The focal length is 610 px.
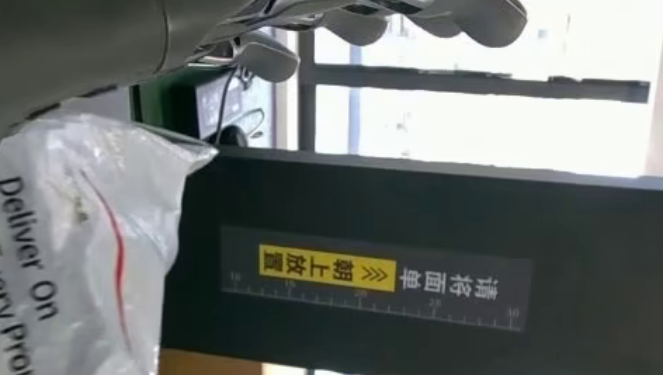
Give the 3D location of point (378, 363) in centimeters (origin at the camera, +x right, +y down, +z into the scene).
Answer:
(2.9, 10.7, 37.0)

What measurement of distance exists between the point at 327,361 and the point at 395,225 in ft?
0.331

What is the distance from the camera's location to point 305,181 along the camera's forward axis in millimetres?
352

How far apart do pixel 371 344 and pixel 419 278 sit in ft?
0.176

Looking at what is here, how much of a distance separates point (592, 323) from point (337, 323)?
147 mm

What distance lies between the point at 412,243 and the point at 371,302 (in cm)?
4.6

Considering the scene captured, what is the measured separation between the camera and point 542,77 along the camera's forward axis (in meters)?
2.349

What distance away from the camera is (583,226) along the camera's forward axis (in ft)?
1.051

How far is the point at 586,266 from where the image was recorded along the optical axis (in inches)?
12.78

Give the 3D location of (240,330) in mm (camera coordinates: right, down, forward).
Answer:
(-58, 92, 393)

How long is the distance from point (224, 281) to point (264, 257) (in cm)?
3.5

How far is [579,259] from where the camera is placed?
0.325 m

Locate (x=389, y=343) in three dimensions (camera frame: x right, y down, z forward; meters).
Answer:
(0.035, 0.094, 0.364)

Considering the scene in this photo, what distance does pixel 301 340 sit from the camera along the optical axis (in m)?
0.380

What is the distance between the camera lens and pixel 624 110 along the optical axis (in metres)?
2.280

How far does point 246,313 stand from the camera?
389mm

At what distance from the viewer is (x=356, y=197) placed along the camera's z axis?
1.138 feet

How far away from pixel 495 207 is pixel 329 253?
0.329 feet
